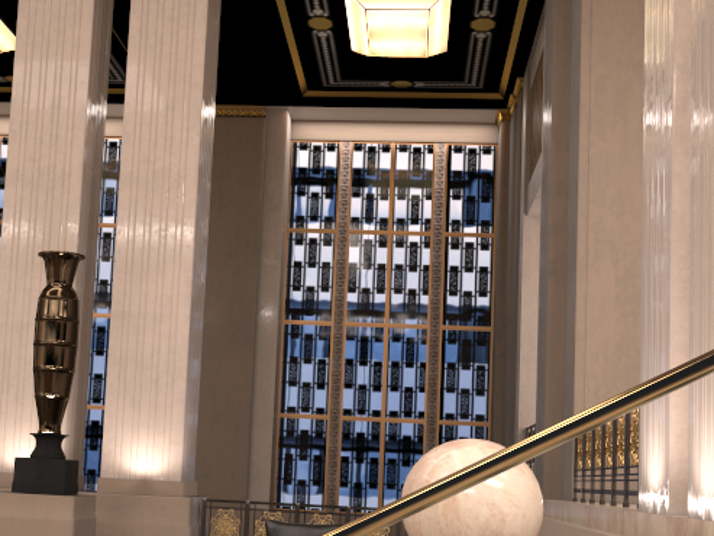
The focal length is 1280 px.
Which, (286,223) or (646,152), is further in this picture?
(286,223)

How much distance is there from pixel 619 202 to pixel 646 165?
13.7ft

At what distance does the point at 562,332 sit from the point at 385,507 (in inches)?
289

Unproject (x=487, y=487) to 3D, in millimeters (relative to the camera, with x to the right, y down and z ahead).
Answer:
(442, 749, 4363)

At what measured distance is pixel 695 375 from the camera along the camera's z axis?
11.8ft

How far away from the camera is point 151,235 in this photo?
11.0 meters

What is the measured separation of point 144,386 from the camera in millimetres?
10801

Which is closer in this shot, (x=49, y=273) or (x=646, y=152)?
(x=646, y=152)

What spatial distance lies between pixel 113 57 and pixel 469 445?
42.9 feet

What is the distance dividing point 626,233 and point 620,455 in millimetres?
2907

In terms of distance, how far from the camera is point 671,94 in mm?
5518

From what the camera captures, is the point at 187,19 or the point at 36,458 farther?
the point at 187,19

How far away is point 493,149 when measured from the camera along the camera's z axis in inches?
731

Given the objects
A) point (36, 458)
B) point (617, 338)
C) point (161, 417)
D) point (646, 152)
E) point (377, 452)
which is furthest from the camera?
point (377, 452)

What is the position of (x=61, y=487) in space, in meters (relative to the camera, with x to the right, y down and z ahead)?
(-2.18, 1.62, 9.22)

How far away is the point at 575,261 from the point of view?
33.4 ft

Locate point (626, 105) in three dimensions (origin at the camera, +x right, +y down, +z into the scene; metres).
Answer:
(2.11, -1.28, 10.30)

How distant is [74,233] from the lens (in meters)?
11.1

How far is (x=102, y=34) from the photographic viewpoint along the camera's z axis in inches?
461

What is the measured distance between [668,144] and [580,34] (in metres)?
5.17

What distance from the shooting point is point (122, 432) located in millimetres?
10748

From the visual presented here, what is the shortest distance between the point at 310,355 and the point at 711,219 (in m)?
13.7

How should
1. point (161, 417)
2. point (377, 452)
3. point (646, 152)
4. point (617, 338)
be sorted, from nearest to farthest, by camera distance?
point (646, 152)
point (617, 338)
point (161, 417)
point (377, 452)
